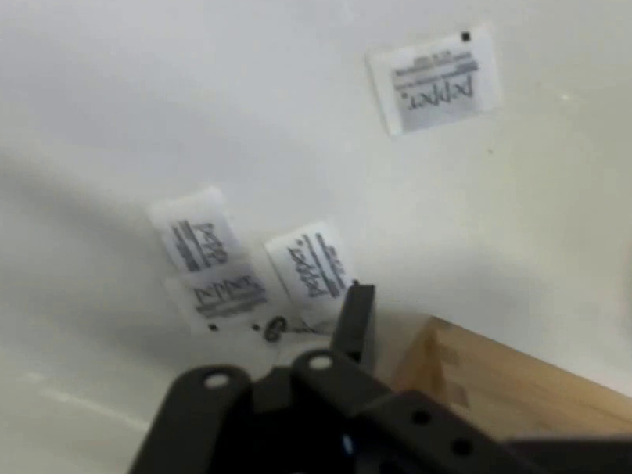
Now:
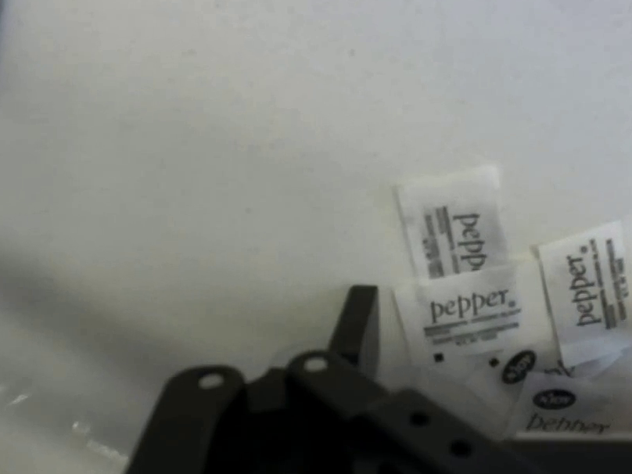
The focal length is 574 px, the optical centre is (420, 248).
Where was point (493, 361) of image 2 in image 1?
[255, 327]
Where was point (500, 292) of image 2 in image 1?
[244, 278]
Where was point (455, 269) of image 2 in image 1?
[206, 264]
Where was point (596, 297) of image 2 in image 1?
[318, 276]
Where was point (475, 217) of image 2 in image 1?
[211, 226]
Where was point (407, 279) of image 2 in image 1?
[171, 274]
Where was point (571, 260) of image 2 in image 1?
[291, 251]
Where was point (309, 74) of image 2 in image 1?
[57, 135]
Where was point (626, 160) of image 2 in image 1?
[315, 177]
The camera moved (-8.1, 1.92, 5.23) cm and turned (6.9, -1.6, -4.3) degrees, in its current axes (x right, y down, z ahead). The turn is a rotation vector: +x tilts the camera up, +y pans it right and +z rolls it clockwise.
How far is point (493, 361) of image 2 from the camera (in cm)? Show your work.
Same point in image 1: (255, 327)
Lens distortion: small
With the camera's turn undone = (255, 327) rotated by (-6.9, 1.6, 4.3) degrees = (261, 386)
Shift in x = 261 - 493 = -232 px
Pixels from centre = 261 - 420 = -159 px
Depth = (focal length × move right - pixels from centre × move ahead) / shift = (574 × (-8.1) - (-159) × 5.23) / (-232) = (-4649.4 - (-831.57)) / (-232) = -3817.83 / (-232) = 16.5 cm
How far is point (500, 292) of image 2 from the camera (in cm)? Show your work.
Same point in image 1: (244, 278)
Lens distortion: small
With the camera's turn undone = (244, 278) rotated by (-6.9, 1.6, 4.3) degrees = (255, 335)
Shift in x = 255 - 500 = -245 px
Pixels from centre = 255 - 420 = -165 px
Depth = (focal length × move right - pixels from centre × move ahead) / shift = (574 × (-8.1) - (-165) × 5.23) / (-245) = (-4649.4 - (-862.95)) / (-245) = -3786.45 / (-245) = 15.5 cm
